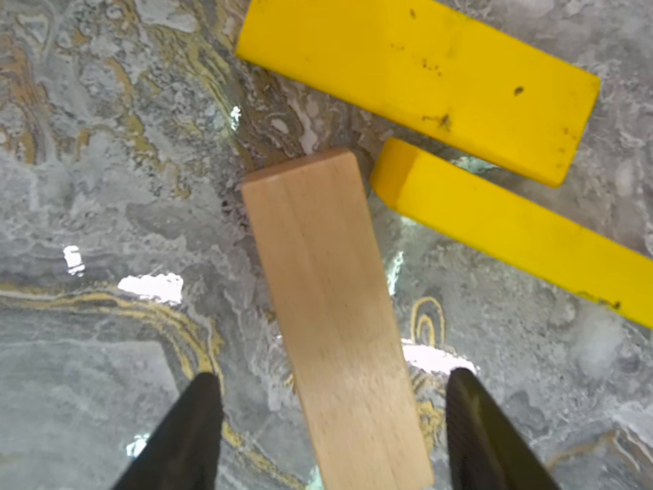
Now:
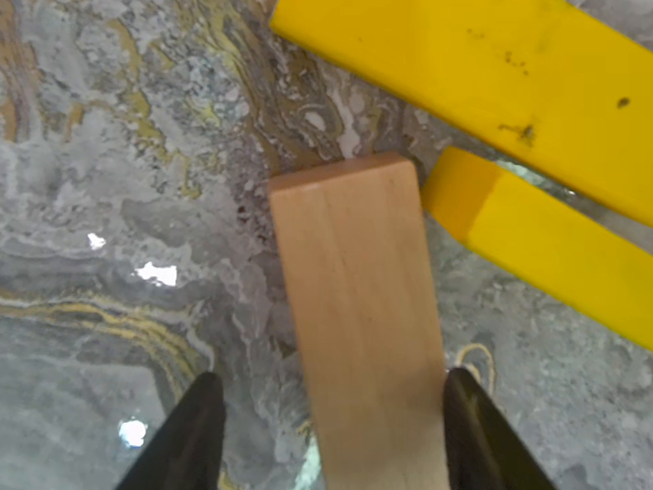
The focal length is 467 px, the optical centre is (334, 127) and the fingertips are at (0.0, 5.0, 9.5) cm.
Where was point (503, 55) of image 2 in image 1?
[420, 61]
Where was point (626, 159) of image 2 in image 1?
[524, 135]
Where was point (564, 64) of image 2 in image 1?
[469, 64]
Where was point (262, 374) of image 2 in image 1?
[252, 338]
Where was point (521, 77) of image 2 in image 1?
[436, 77]
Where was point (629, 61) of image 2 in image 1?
[520, 57]
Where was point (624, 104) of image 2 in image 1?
[519, 92]
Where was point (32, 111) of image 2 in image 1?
[47, 138]
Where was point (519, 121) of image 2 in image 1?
[438, 112]
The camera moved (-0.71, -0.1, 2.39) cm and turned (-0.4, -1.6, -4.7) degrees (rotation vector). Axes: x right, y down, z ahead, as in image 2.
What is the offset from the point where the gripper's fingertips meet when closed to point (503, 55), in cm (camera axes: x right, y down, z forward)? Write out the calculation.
In image 1: (420, 61)
Lens distortion: small
With the camera's turn undone = (420, 61) rotated by (0.4, 1.6, 4.7) degrees = (439, 65)
Disparity in x = 439 - 503 = -64 px
Pixels from centre = 439 - 334 = 105 px
Depth = (focal length × move right - pixels from centre × move ahead) / disparity = (467 × (-0.71) - 105 × 2.39) / (-64) = (-331.57 - 250.95) / (-64) = -582.52 / (-64) = 9.1 cm
Right of the camera = (x - centre x) × depth / focal length = (503 - 334) × 9.1 / 467 = 3.3 cm
Down from the camera = (y - centre y) × depth / focal length = (55 - 127) × 9.1 / 467 = -1.4 cm
From the fingertips = (right, down, depth) - fingertips = (3.3, -1.4, 9.1) - (0.0, 5.0, 9.5) = (3.3, -6.4, -0.4) cm
If I closed now, would that point be between the fingertips? no
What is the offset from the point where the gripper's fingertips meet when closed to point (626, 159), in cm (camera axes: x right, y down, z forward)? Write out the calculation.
In image 1: (524, 135)
Lens distortion: small
With the camera's turn undone = (524, 135) rotated by (0.4, 1.6, 4.7) degrees = (538, 148)
Disparity in x = 538 - 626 = -88 px
Pixels from centre = 538 - 334 = 204 px
Depth = (focal length × move right - pixels from centre × move ahead) / disparity = (467 × (-0.71) - 204 × 2.39) / (-88) = (-331.57 - 487.56) / (-88) = -819.13 / (-88) = 9.3 cm
Right of the camera = (x - centre x) × depth / focal length = (626 - 334) × 9.3 / 467 = 5.8 cm
Down from the camera = (y - centre y) × depth / focal length = (159 - 127) × 9.3 / 467 = 0.6 cm
From the fingertips = (right, down, depth) - fingertips = (5.8, 0.6, 9.3) - (0.0, 5.0, 9.5) = (5.8, -4.4, -0.2) cm
If I closed now, would that point be between the fingertips? no
